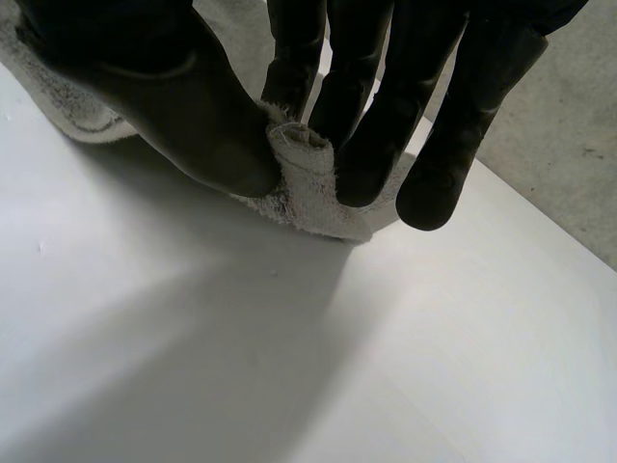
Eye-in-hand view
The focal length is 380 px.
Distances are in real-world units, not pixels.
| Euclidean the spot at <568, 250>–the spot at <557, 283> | 5.6 inches |
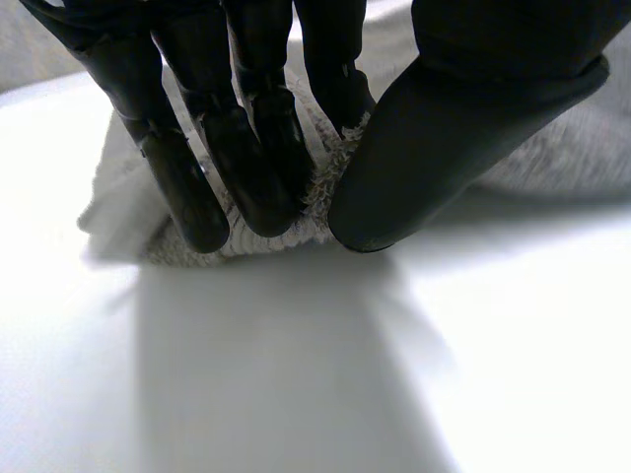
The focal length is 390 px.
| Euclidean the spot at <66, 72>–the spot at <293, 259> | 22.2 inches |
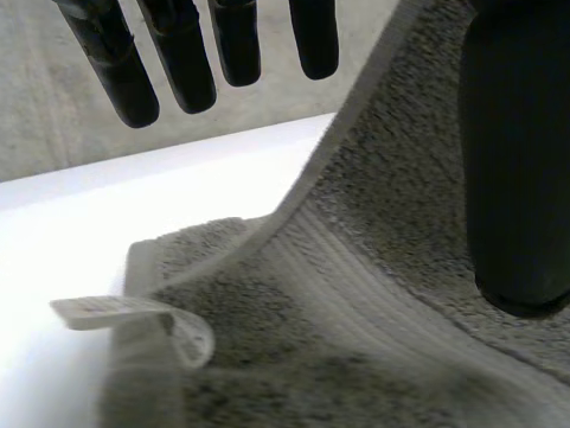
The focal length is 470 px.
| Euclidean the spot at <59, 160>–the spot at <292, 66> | 14.5 inches |
